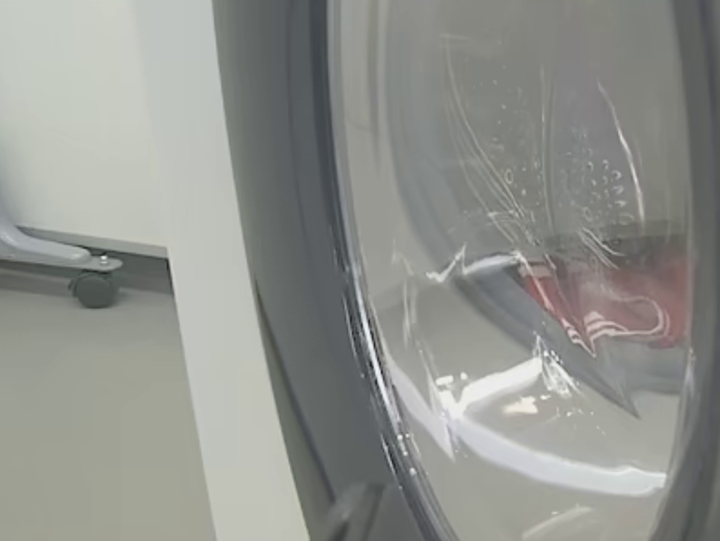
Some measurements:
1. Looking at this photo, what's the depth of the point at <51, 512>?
77.2cm.
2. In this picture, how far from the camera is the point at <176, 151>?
44.3cm.
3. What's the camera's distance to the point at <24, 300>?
108.7cm.
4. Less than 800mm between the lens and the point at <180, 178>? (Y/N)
Y.
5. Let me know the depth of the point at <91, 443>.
85.9cm.
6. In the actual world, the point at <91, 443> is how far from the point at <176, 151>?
49.3cm.
